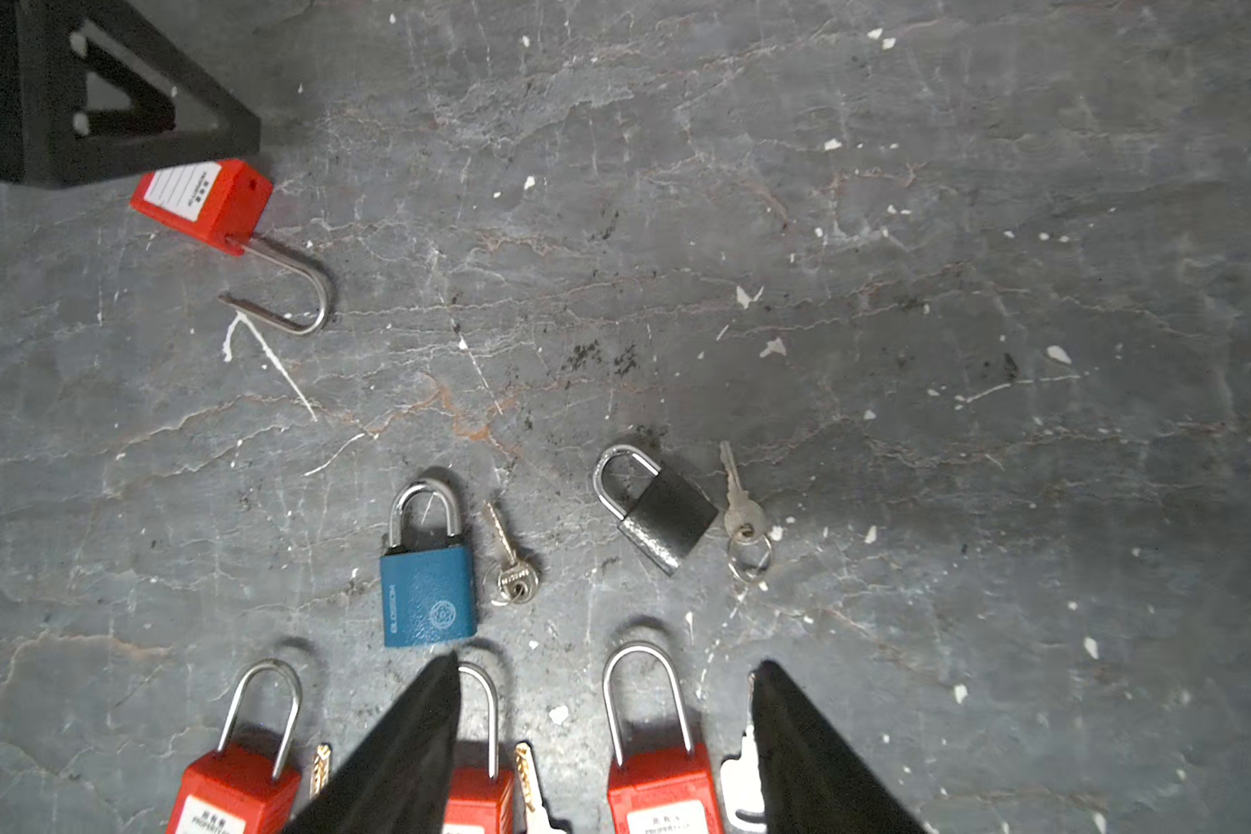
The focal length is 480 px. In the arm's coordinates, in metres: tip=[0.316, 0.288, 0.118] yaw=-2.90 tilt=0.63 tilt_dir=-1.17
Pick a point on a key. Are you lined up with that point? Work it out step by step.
Key: pixel (523, 755)
Spot straight below the gripper: (631, 578)
Error right in the image ≈ -0.045 m
Error up in the image ≈ -0.065 m
Image right, in the arm's axes = (cos(yaw), sin(yaw)) = (cos(-2.90), sin(-2.90)) = (-0.971, -0.239)
Image up, in the arm's axes = (-sin(yaw), cos(yaw)) = (0.239, -0.971)
Move = error right × image right + error up × image up = -0.045 × (-0.971, -0.239) + (-0.065) × (0.239, -0.971) = (0.028, 0.074) m
Goal = tip + move = (0.316, 0.288) + (0.028, 0.074) = (0.344, 0.362) m
Length of the move = √(0.028² + 0.074²) = 0.079 m
Lined up (within 0.02 m)? 0.079 ≥ 0.02, so no
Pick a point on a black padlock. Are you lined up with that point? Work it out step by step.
Black padlock: pixel (669, 518)
Spot straight below the gripper: (631, 578)
Error right in the image ≈ 0.016 m
Error up in the image ≈ 0.024 m
Image right, in the arm's axes = (cos(yaw), sin(yaw)) = (cos(-2.90), sin(-2.90)) = (-0.971, -0.239)
Image up, in the arm's axes = (-sin(yaw), cos(yaw)) = (0.239, -0.971)
Move = error right × image right + error up × image up = 0.016 × (-0.971, -0.239) + 0.024 × (0.239, -0.971) = (-0.010, -0.027) m
Goal = tip + move = (0.316, 0.288) + (-0.010, -0.027) = (0.306, 0.261) m
Length of the move = √((-0.010)² + (-0.027)²) = 0.029 m
Lined up (within 0.02 m)? 0.029 ≥ 0.02, so no
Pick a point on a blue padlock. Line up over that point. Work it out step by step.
Blue padlock: pixel (428, 577)
Spot straight below the gripper: (631, 578)
Error right in the image ≈ -0.082 m
Error up in the image ≈ 0.003 m
Image right, in the arm's axes = (cos(yaw), sin(yaw)) = (cos(-2.90), sin(-2.90)) = (-0.971, -0.239)
Image up, in the arm's axes = (-sin(yaw), cos(yaw)) = (0.239, -0.971)
Move = error right × image right + error up × image up = -0.082 × (-0.971, -0.239) + 0.003 × (0.239, -0.971) = (0.080, 0.017) m
Goal = tip + move = (0.316, 0.288) + (0.080, 0.017) = (0.396, 0.305) m
Length of the move = √(0.080² + 0.017²) = 0.082 m
Lined up before moving (within 0.02 m)? 0.082 ≥ 0.02, so no
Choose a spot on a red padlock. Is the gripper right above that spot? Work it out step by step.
Red padlock: pixel (660, 785)
Spot straight below the gripper: (631, 578)
Error right in the image ≈ 0.010 m
Error up in the image ≈ -0.062 m
Image right, in the arm's axes = (cos(yaw), sin(yaw)) = (cos(-2.90), sin(-2.90)) = (-0.971, -0.239)
Image up, in the arm's axes = (-sin(yaw), cos(yaw)) = (0.239, -0.971)
Move = error right × image right + error up × image up = 0.010 × (-0.971, -0.239) + (-0.062) × (0.239, -0.971) = (-0.025, 0.058) m
Goal = tip + move = (0.316, 0.288) + (-0.025, 0.058) = (0.291, 0.346) m
Length of the move = √((-0.025)² + 0.058²) = 0.063 m
Lined up (within 0.02 m)? 0.063 ≥ 0.02, so no
